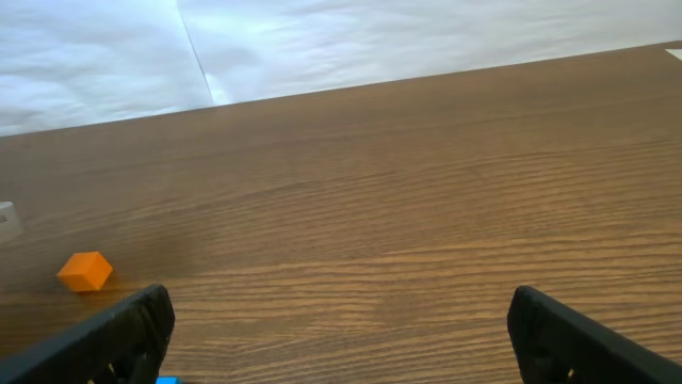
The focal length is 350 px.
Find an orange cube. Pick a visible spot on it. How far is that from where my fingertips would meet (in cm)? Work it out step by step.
Where the fingertips would meet: at (340, 303), depth ~ 9.9 cm
Orange cube: at (84, 269), depth ~ 31.8 cm
Ahead = object depth - fingertip depth = 31.8 - 9.9 = 21.9 cm
Right of the fingertips ~ -23.4 cm
Down from the fingertips ~ 3.7 cm
Distance = sqrt(ahead**2 + right**2 + down**2) = sqrt(21.9**2 + (-23.4)**2 + 3.7**2) = 32.3 cm
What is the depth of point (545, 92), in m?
0.510
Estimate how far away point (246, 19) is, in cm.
54.3
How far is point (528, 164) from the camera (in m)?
0.389
